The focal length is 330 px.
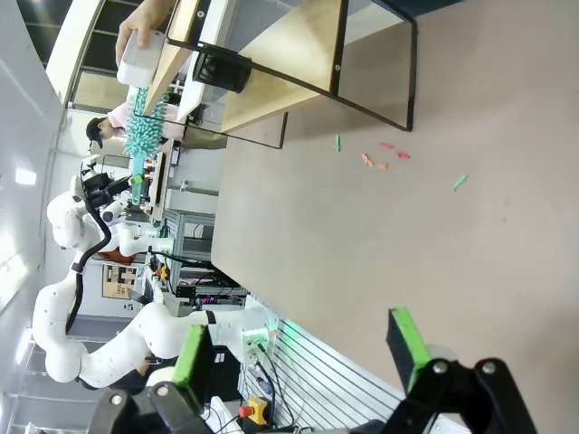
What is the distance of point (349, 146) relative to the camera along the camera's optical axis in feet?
1.887

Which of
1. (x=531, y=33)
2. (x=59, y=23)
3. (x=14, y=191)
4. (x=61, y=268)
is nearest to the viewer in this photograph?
(x=531, y=33)

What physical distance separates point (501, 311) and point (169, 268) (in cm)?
218.8

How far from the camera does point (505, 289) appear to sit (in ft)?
1.027

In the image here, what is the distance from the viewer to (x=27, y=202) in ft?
10.466

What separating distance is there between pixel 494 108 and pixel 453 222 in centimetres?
15.9

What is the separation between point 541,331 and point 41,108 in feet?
14.946

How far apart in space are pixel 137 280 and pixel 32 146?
2.284 metres

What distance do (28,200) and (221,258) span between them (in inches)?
150.71

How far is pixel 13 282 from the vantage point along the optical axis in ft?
9.537

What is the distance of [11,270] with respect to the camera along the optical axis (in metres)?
2.836

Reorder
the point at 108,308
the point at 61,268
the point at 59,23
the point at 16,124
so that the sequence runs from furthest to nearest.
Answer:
the point at 108,308 → the point at 61,268 → the point at 59,23 → the point at 16,124

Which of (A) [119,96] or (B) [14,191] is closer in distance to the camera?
(B) [14,191]

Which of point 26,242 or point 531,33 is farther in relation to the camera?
point 26,242

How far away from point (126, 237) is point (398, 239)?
6.944 ft

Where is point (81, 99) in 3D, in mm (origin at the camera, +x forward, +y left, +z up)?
(4040, 3197, 1904)

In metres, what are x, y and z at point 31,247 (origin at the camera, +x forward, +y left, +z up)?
(3.515, 3.600, -0.327)

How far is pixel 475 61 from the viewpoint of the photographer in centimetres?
35.7

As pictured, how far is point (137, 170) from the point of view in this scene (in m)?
0.839

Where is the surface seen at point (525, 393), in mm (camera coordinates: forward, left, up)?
(263, -266, -192)

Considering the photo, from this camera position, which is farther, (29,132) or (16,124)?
(29,132)

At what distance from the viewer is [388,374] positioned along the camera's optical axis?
44.1cm

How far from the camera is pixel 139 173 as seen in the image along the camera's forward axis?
844 millimetres
